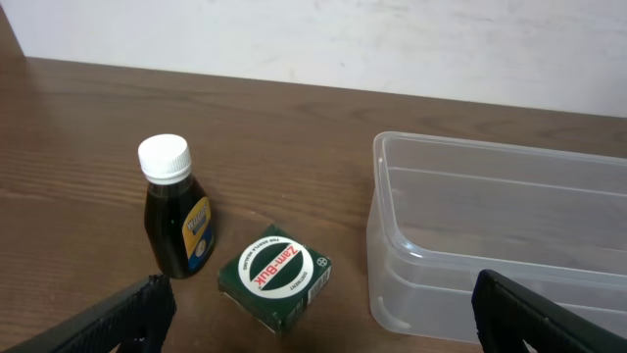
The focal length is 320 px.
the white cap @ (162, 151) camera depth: 201 mm
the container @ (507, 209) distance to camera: 316 mm
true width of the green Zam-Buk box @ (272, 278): 63 mm
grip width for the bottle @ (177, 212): 44 mm
